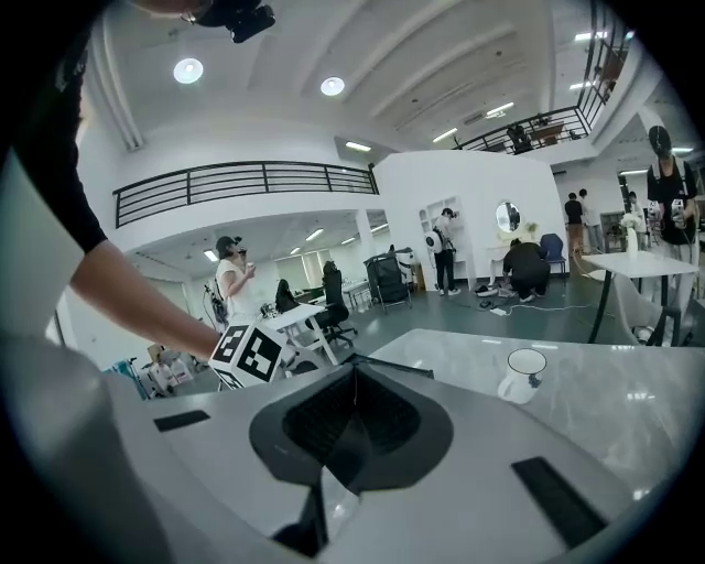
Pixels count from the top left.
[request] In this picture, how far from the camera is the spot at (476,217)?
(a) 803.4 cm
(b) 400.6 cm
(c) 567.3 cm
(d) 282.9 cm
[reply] (d) 282.9 cm
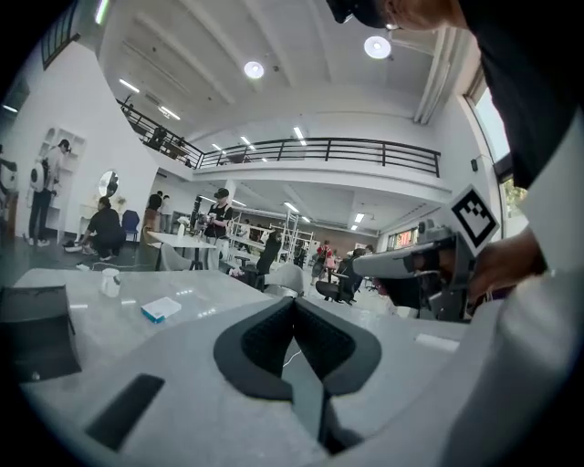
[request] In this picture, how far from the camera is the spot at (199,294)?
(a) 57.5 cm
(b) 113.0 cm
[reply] (a) 57.5 cm
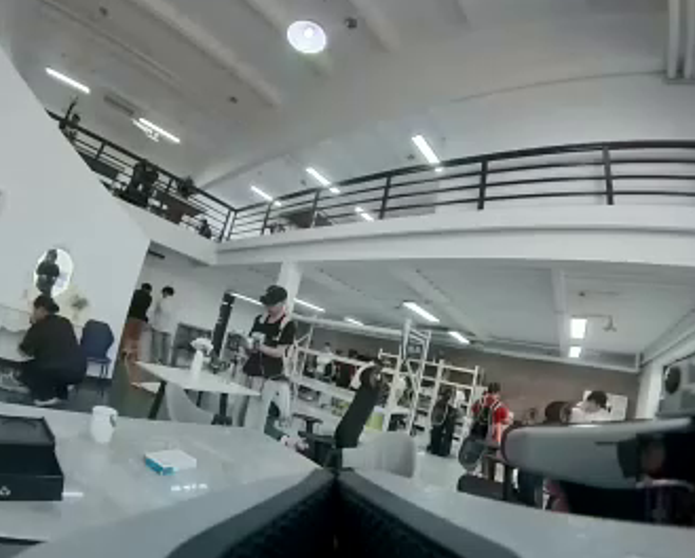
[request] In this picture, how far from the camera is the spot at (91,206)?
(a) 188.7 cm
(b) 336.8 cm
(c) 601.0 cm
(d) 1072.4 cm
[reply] (b) 336.8 cm
